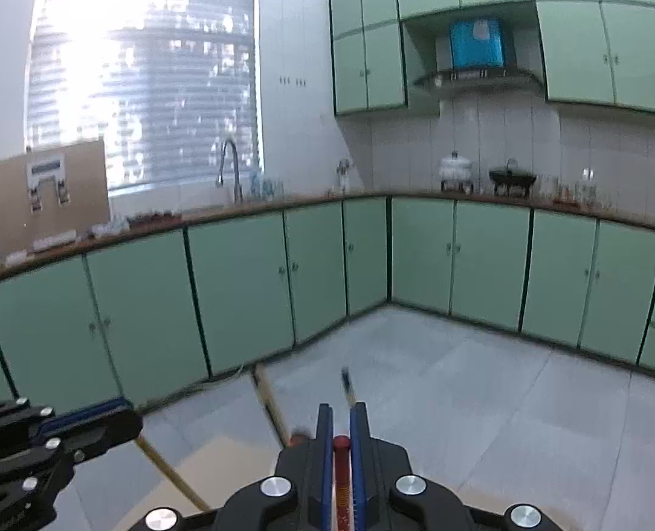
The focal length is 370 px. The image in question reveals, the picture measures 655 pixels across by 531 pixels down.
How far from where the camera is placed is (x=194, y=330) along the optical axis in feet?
4.982

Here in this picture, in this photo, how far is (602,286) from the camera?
1.492 meters

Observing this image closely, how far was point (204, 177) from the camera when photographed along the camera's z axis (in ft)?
6.651

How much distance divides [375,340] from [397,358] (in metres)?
0.247

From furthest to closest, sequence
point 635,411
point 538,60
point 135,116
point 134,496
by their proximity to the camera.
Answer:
point 538,60 > point 135,116 > point 635,411 > point 134,496

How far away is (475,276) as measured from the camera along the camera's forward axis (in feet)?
6.697

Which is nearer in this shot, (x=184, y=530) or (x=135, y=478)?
(x=184, y=530)

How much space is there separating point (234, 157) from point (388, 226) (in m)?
1.069

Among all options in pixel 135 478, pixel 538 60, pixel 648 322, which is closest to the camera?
pixel 135 478

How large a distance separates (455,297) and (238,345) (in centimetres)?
131.1

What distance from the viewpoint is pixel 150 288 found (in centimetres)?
135.8

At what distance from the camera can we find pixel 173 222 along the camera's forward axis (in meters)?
1.406

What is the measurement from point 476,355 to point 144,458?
1.626 meters

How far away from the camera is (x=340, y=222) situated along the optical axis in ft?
6.773

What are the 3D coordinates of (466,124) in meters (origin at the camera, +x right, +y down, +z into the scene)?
(0.972, -1.043, 2.392)

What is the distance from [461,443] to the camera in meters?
1.155

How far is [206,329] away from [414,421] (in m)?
0.965

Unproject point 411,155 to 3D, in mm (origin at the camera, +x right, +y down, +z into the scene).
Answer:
(646, -871, 2770)

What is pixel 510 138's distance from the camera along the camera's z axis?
7.166ft

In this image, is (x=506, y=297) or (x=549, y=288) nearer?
(x=549, y=288)

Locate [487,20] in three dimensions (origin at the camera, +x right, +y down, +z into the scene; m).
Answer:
(0.963, -1.586, 1.797)

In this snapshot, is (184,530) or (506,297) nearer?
(184,530)

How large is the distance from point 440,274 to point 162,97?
1.937 m
